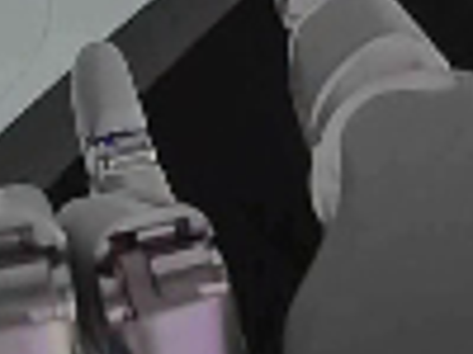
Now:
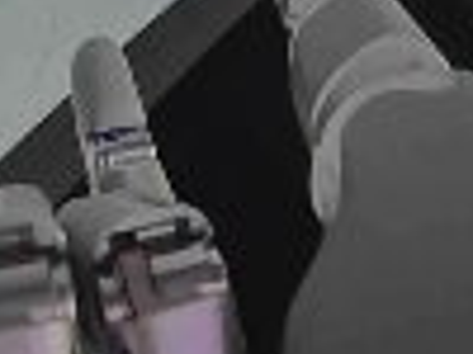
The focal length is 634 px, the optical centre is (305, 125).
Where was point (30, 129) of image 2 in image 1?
[27, 106]
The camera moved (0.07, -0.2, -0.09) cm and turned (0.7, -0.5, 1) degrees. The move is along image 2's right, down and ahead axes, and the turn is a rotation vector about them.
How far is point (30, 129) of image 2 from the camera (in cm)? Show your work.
In image 1: (27, 106)
Lens distortion: too large to triangulate
Depth ≈ 27.3 cm
